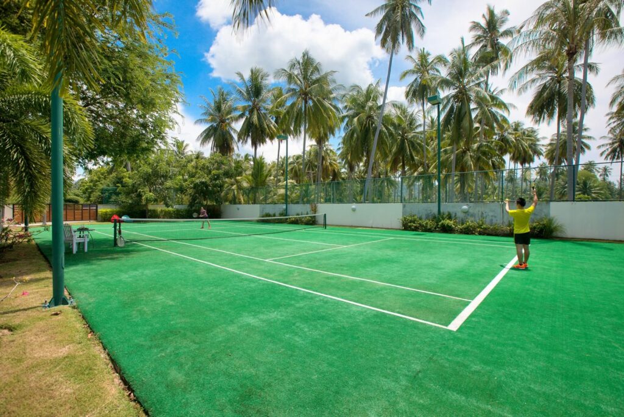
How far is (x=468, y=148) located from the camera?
31859mm

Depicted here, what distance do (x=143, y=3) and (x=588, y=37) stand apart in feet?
78.1

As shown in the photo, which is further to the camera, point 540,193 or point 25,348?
point 540,193

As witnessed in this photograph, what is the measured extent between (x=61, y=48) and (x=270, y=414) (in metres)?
4.08

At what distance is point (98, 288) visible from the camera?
243 inches

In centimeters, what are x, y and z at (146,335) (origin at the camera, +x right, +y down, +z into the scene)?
(-213, 162, 397)

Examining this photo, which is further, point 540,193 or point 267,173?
point 267,173

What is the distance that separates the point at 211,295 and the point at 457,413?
4397 mm

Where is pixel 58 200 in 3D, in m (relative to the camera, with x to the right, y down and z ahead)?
(-4.06, -0.12, 4.93)

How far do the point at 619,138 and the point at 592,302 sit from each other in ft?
164

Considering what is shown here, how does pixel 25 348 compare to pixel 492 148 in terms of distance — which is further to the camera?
pixel 492 148

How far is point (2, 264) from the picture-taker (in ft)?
27.6

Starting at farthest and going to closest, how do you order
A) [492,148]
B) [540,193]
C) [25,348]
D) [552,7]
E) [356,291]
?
[492,148] > [552,7] > [540,193] > [356,291] > [25,348]

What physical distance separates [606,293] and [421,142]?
110 ft

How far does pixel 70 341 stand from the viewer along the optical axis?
12.1 ft

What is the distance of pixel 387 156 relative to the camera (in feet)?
113

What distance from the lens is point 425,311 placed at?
489 cm

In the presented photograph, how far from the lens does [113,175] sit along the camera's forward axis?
133ft

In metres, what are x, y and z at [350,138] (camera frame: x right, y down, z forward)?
(4.02, -7.43, 32.59)

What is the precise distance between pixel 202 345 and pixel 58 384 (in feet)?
4.33

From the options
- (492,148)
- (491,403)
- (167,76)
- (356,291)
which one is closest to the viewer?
(491,403)

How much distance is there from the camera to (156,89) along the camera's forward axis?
37.0 feet

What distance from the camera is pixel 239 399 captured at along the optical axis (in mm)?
2662
